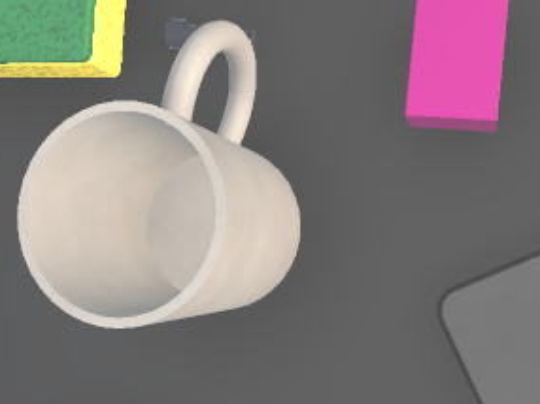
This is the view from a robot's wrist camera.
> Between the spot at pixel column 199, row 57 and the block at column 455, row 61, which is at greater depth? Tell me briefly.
That's the block at column 455, row 61.
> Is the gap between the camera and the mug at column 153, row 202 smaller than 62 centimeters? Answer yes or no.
yes
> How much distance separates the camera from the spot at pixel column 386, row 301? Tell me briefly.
31.5 centimeters, roughly.
